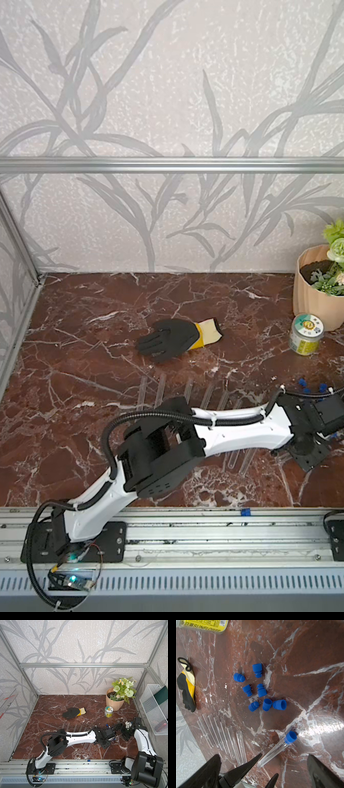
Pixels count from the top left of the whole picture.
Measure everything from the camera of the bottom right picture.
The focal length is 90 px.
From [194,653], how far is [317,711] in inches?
14.31

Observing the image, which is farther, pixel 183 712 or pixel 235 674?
pixel 183 712

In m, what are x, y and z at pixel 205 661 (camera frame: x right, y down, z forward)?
(-0.156, -0.114, 0.275)

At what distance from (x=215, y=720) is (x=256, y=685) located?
25.6 cm

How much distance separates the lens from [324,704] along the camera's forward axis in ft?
0.39

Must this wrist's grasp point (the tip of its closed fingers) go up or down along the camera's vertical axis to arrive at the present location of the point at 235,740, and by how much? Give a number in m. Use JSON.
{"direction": "down", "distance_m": 0.061}

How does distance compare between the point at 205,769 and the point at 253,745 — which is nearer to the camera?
the point at 205,769

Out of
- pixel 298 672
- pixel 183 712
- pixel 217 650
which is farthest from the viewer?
pixel 183 712

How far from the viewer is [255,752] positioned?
26.0 cm

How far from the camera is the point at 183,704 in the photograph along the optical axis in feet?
1.97

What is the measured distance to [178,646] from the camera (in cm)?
36.2

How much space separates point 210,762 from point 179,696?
683 mm

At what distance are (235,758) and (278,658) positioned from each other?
0.36 metres

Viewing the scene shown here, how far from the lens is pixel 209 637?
0.23 meters

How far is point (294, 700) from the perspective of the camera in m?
0.14

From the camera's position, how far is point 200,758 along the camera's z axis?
30.20 inches

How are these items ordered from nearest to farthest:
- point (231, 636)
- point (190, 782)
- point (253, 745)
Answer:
point (190, 782) < point (231, 636) < point (253, 745)

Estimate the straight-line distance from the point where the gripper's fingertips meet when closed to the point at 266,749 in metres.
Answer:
0.14

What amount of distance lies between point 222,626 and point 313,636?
0.16 metres

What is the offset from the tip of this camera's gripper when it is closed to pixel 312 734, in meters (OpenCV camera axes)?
(0.077, -0.007, 0.048)

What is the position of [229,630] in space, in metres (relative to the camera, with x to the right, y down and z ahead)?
(-0.057, -0.130, 0.181)

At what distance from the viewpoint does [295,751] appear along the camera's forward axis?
173 mm

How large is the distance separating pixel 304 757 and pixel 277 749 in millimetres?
55

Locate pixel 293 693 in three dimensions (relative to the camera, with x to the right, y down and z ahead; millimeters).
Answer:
(51, -15, 142)

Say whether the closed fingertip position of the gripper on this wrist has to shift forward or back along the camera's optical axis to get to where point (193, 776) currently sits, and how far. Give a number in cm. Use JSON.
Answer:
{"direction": "back", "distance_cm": 2.6}

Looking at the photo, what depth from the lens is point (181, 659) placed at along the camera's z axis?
348mm

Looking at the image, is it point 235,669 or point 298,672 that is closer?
point 298,672
